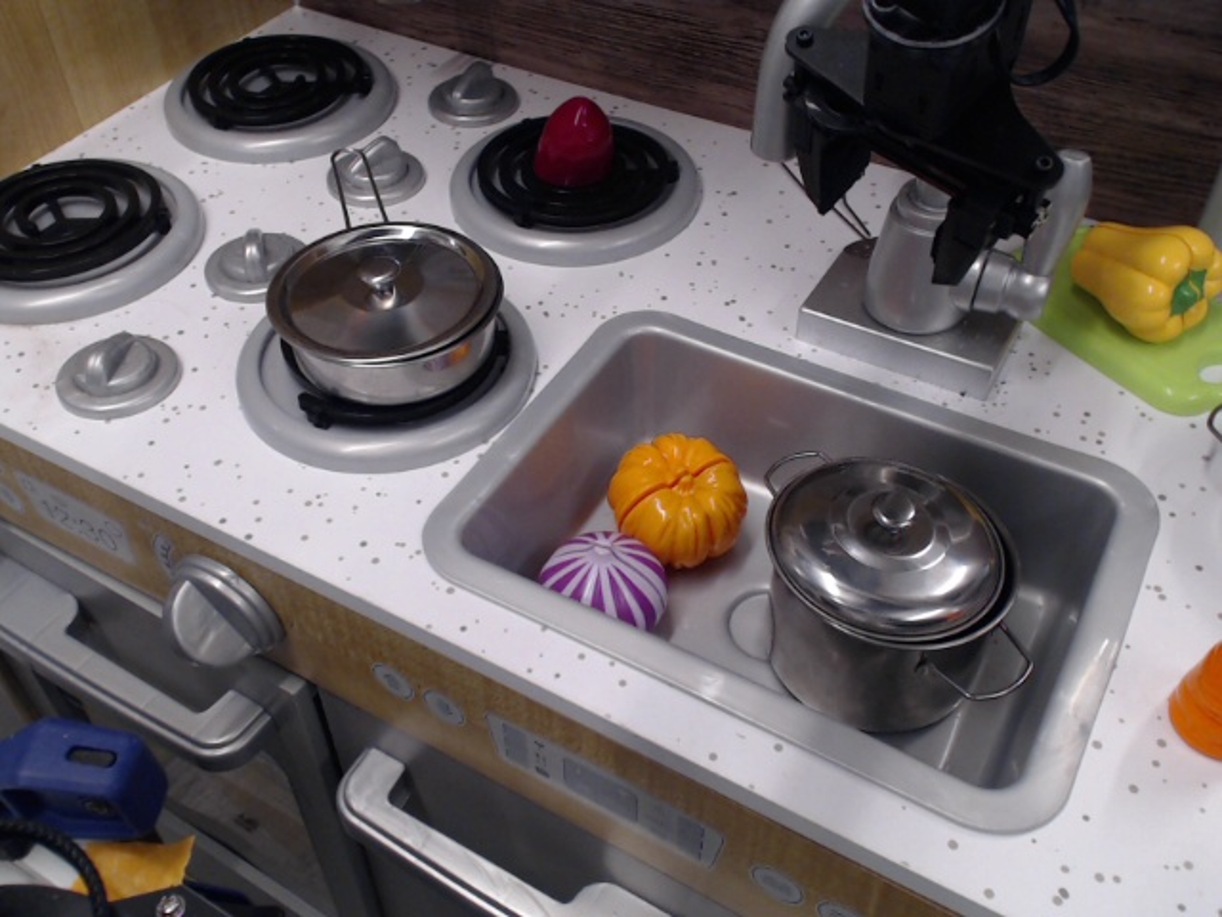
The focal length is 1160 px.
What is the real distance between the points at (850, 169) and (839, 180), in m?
0.007
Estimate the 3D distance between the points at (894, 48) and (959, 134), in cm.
3.7
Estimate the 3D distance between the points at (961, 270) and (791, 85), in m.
0.088
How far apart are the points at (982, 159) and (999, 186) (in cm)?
1.3
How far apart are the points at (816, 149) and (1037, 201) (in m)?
0.080
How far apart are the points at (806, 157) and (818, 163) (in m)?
0.005
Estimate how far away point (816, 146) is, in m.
0.407
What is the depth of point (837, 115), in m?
0.398
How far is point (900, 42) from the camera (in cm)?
33.2
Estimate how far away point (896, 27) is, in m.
0.330
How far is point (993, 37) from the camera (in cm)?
35.0
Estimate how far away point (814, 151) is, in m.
0.411
